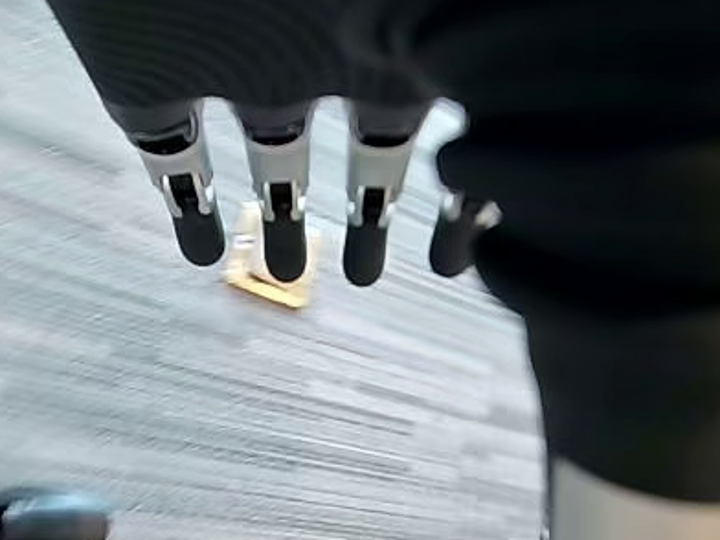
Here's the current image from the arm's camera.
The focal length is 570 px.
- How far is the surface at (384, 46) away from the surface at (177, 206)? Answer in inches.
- From the surface at (384, 46) to the surface at (177, 206) it is 4.3 inches.
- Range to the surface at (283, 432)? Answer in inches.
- Looking through the camera, the surface at (283, 432) is about 26.1 inches away.
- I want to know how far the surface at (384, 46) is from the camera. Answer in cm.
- The surface at (384, 46) sits 7.0 centimeters from the camera.
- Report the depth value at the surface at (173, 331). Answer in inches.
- The camera sees the surface at (173, 331) at a depth of 24.8 inches.
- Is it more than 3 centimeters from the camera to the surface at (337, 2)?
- Yes
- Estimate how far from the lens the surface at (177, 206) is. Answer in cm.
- The camera is separated from the surface at (177, 206) by 16.6 centimeters.
